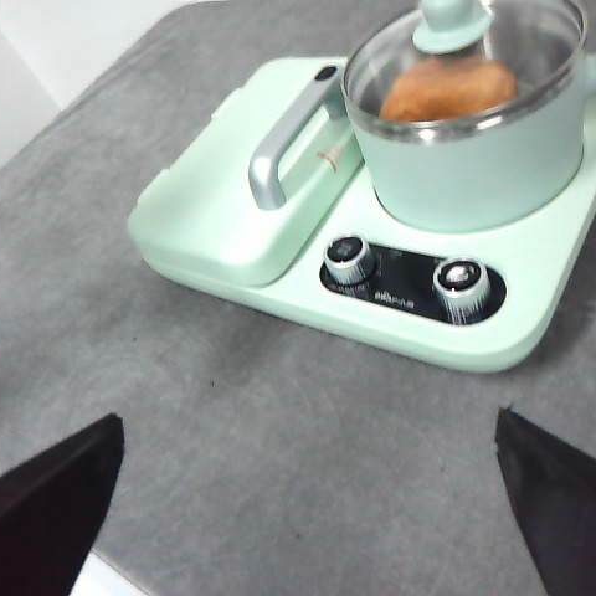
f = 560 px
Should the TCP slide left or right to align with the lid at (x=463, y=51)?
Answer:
right
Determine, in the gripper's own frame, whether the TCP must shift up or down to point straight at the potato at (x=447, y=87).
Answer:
up
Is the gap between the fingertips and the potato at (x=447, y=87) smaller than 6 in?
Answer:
no
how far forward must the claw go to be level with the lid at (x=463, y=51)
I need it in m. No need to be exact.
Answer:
0.29 m
